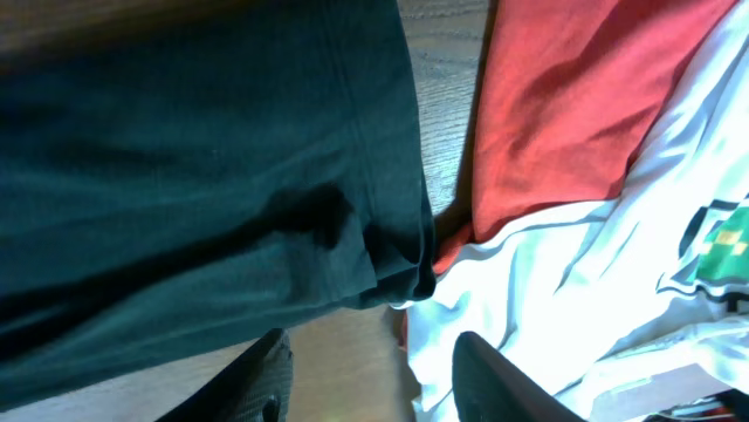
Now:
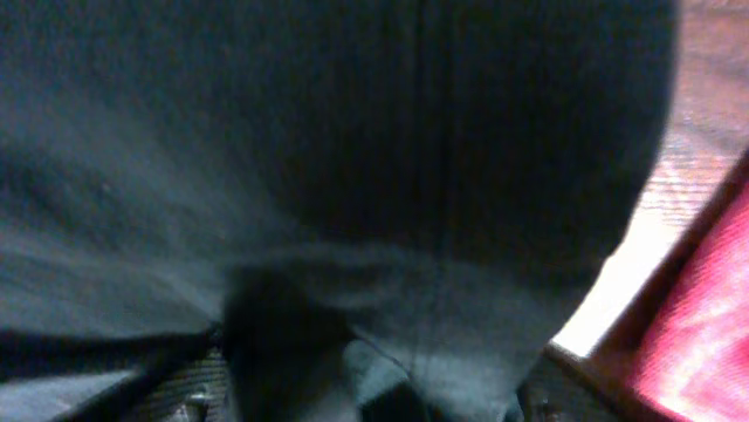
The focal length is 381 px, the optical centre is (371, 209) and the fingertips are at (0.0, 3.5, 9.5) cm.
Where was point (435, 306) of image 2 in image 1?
[368, 161]
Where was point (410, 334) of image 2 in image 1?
[362, 182]
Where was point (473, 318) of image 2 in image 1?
[384, 162]
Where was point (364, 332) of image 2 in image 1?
[343, 189]
